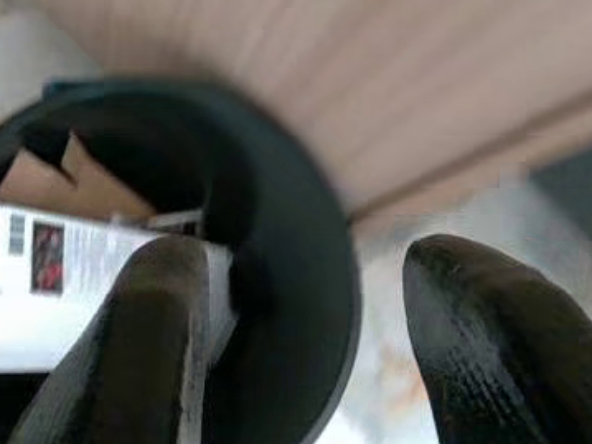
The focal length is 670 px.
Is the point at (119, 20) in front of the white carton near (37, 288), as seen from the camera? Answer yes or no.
no

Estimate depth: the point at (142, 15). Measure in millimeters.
525 millimeters

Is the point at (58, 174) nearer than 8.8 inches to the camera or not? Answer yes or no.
no

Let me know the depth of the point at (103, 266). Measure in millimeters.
481 millimeters

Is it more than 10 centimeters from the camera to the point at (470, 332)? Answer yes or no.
no

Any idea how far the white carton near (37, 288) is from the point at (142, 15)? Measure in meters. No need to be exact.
0.23 meters

